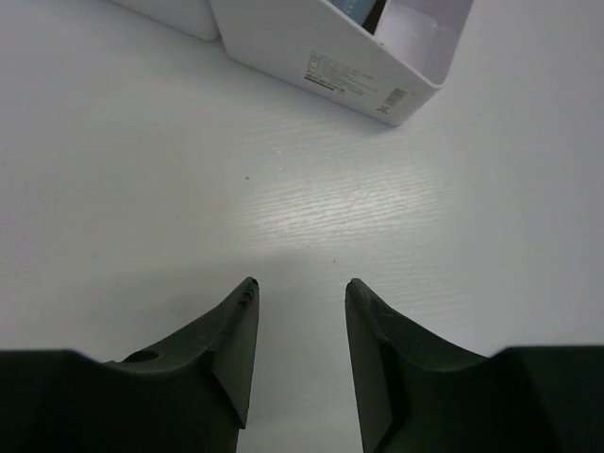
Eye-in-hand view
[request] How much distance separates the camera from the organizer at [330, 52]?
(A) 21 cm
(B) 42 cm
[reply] A
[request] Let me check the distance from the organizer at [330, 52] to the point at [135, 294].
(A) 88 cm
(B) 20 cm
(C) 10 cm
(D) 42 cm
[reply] B
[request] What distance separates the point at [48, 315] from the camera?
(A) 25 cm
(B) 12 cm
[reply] A
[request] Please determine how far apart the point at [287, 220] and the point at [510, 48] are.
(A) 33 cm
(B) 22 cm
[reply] B
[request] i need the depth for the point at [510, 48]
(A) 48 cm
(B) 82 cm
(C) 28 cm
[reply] C
